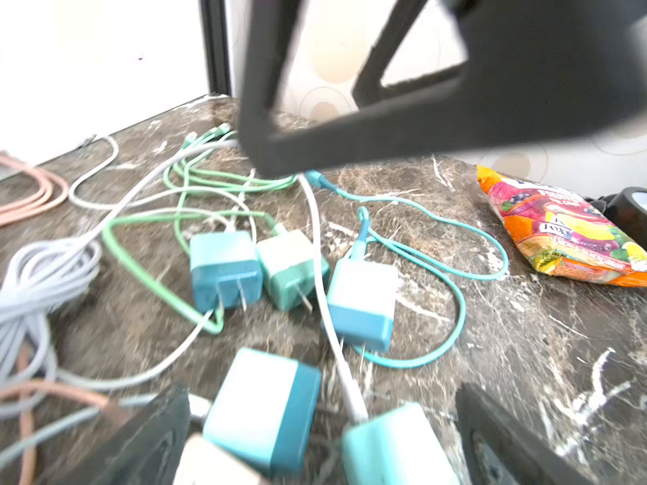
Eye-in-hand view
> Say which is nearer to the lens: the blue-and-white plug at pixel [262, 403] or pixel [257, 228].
the blue-and-white plug at pixel [262, 403]
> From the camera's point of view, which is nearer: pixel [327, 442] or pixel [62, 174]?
pixel [327, 442]
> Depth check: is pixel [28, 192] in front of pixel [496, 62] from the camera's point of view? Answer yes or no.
no
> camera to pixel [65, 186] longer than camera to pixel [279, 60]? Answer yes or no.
yes
